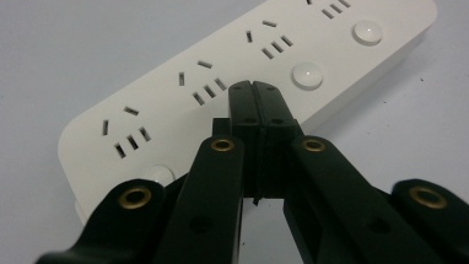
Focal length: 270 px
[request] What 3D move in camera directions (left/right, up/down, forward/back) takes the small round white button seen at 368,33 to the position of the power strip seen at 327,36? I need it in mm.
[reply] Left 20 mm, down 0 mm, forward 3 mm
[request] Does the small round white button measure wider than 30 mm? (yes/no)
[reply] No
